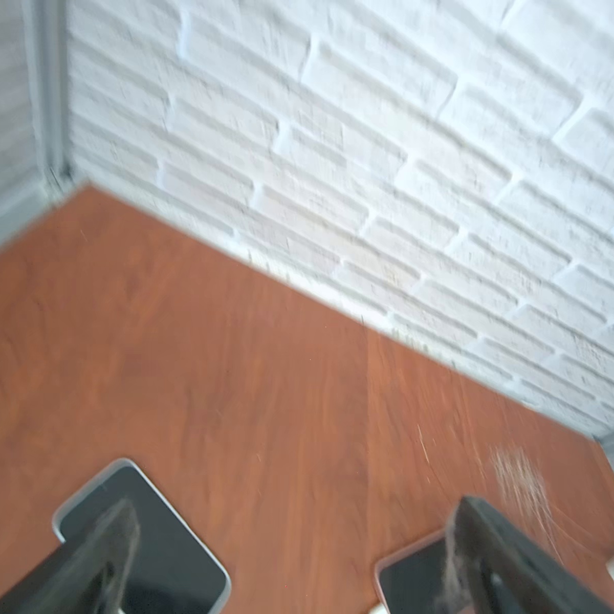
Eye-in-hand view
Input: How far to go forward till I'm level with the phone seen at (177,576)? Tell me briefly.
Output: The phone seen at (177,576): 104 mm.
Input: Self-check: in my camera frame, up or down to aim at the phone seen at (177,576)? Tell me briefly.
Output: Down, in the image.
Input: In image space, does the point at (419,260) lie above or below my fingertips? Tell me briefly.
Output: In the image, the point at (419,260) is above the fingertips.
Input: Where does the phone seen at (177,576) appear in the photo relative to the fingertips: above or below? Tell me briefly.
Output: The phone seen at (177,576) appears below the fingertips in the photo.
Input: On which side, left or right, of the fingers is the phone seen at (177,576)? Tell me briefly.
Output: Left, judging by the image.
